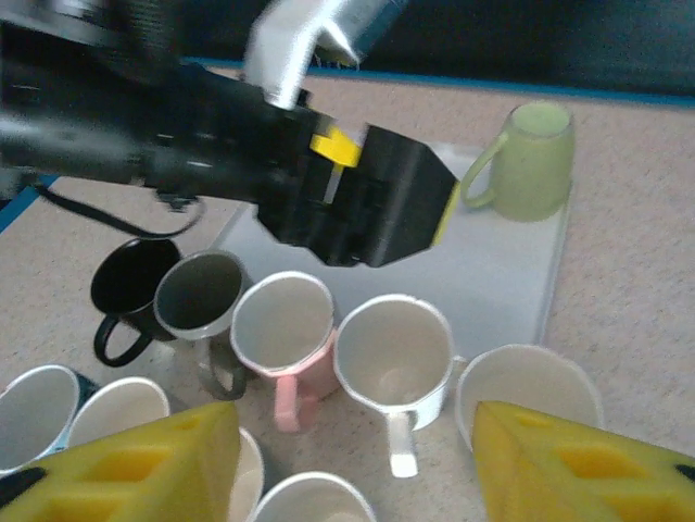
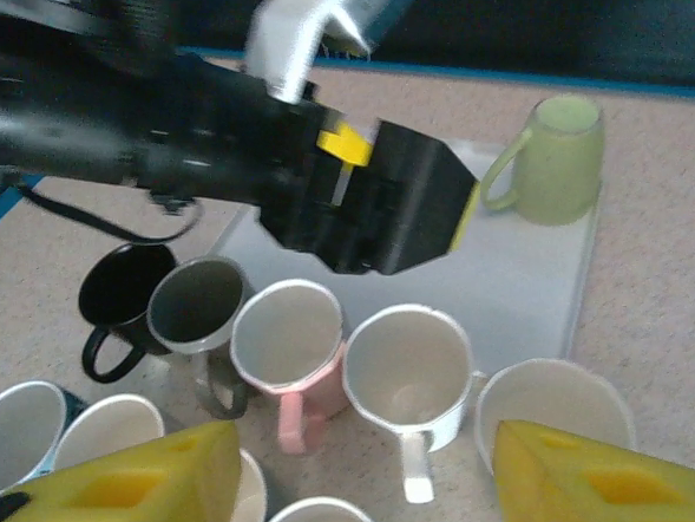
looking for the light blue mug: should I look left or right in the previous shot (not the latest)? Left.
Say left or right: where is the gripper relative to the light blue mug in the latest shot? Right.
